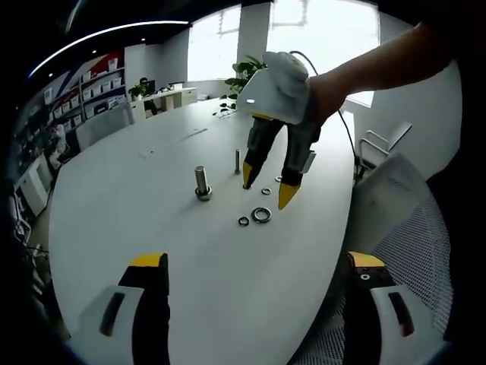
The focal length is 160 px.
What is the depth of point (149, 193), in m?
0.312
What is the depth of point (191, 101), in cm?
301.4
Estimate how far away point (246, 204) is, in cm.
30.7
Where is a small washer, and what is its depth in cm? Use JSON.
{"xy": [260, 209], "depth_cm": 29.7}
